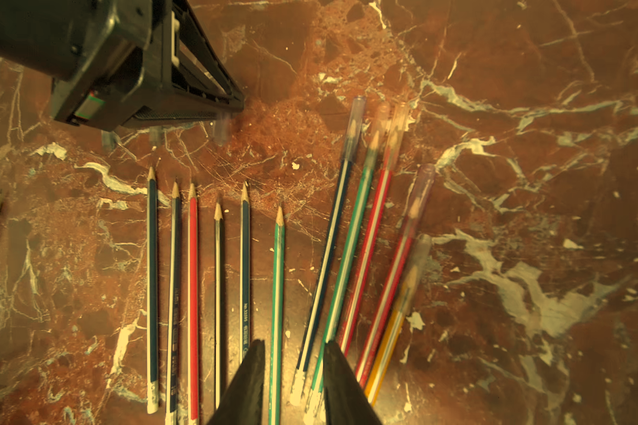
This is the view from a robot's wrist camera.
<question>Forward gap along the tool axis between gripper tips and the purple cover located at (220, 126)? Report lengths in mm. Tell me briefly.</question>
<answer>148 millimeters more.</answer>
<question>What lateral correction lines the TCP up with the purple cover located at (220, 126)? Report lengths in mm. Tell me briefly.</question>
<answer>Around 62 millimeters left.</answer>
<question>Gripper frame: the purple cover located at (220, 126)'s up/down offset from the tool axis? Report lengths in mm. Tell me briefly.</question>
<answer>That's 60 millimeters up, gripper frame.</answer>
